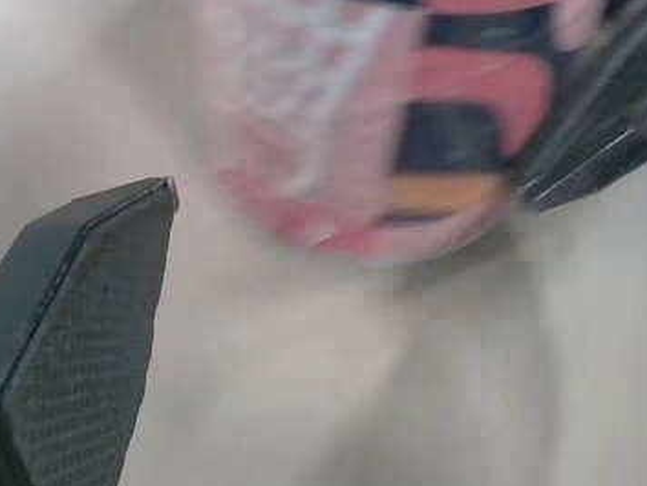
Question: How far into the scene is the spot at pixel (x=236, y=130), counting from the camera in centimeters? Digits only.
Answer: 11.4

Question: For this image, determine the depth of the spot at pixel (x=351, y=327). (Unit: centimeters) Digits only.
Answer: 12.8

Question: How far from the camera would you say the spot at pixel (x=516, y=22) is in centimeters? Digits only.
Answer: 8.9

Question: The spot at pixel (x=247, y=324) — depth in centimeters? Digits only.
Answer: 12.6

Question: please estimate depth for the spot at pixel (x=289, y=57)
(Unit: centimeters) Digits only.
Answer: 9.5

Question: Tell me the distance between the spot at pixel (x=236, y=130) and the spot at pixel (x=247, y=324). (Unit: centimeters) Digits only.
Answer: 3.4

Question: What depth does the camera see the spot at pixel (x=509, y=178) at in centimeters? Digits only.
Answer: 11.7

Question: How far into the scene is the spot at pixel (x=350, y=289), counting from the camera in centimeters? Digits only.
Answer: 13.3

